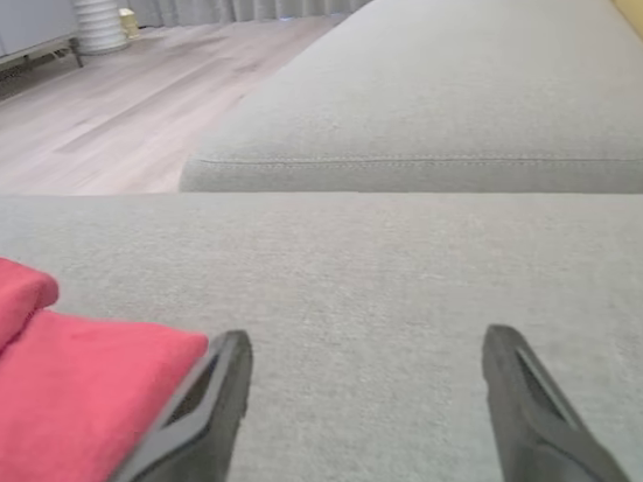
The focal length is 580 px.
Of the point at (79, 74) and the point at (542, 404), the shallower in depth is the point at (542, 404).
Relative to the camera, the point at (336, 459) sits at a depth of 187 mm.
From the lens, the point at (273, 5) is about 3752 mm away.
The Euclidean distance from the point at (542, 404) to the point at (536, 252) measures 216 mm.
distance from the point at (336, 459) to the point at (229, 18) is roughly 4013 mm
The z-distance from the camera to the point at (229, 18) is 3870 mm.
